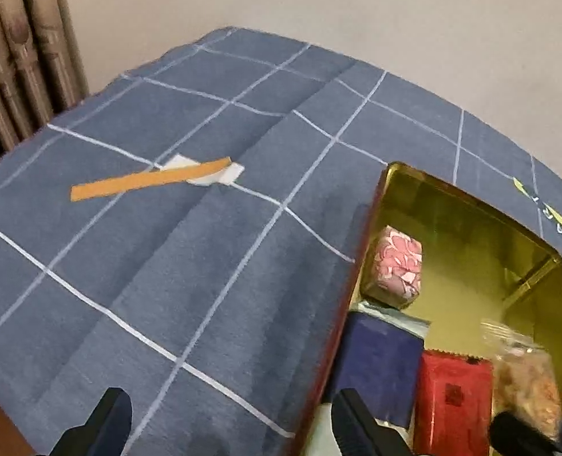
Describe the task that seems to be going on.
The gripper seems to be putting small packets into a container or taking them out.
Compare the depth of the spot at (526, 383) and point (16, 194). Which is farther? Tell me briefly.
Point (16, 194) sits farther back.
Which lies at a shorter distance from the camera: the red packet at (451, 411) or the orange tape strip at (148, 180)? Tell me briefly.
the red packet
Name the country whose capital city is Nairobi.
Kenya
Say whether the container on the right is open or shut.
open
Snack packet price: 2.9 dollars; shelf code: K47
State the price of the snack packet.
2.9 dollars
Which is farther out, point (13, 155) or the blue checked cloth at (131, 280)? Tell me briefly.
Point (13, 155) sits farther back.
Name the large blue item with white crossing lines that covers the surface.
a checked cloth
